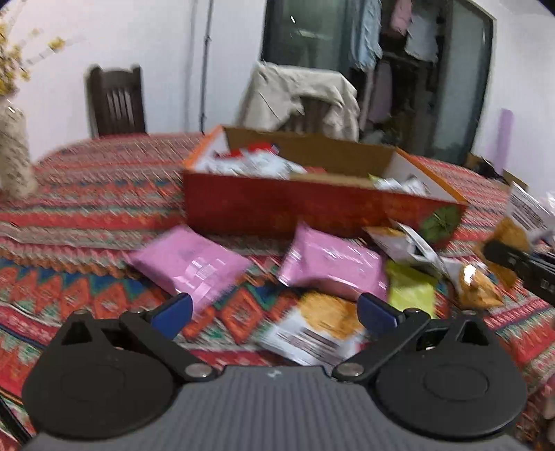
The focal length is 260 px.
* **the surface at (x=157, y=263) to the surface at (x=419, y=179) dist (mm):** 379
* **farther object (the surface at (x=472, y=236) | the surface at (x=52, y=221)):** surface at (x=472, y=236)
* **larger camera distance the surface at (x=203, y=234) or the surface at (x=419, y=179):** surface at (x=419, y=179)
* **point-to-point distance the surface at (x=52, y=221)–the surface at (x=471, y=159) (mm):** 3146
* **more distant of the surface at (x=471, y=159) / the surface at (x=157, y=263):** surface at (x=471, y=159)
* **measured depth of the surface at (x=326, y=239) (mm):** 235
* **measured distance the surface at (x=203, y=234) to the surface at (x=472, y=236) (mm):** 402
